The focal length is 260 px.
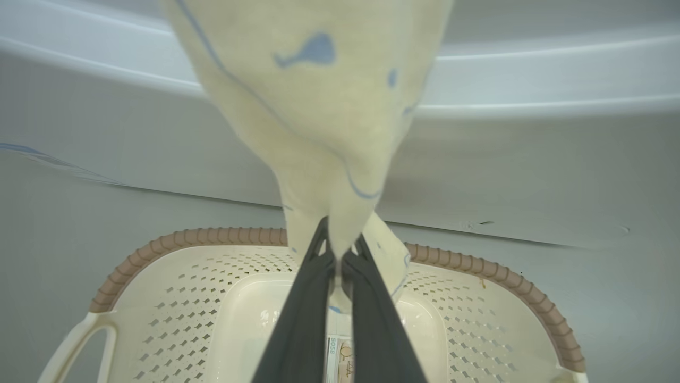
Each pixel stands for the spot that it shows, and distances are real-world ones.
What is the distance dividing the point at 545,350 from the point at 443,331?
0.09 meters

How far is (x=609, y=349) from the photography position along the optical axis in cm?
30.3

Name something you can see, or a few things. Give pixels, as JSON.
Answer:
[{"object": "pale yellow garment", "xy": [319, 106]}]

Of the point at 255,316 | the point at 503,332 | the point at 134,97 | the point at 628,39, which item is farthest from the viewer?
the point at 255,316

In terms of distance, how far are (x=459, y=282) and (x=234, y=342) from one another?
0.678ft

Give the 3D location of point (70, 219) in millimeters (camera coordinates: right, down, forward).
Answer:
(-327, 42, 299)

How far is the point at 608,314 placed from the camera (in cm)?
31.5

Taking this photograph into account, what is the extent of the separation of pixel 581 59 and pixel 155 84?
0.15 m

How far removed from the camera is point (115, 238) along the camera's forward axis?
300 mm

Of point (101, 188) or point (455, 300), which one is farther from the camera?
point (101, 188)

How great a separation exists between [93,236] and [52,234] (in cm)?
5.2

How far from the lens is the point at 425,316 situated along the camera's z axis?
0.24 metres

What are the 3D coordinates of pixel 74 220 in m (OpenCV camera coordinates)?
(-0.322, 0.042, 0.299)

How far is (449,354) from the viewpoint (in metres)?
0.21

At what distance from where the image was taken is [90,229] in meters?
0.30

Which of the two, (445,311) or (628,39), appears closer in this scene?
(628,39)

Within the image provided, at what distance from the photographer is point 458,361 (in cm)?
19.8

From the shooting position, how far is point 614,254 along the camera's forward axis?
0.34 meters
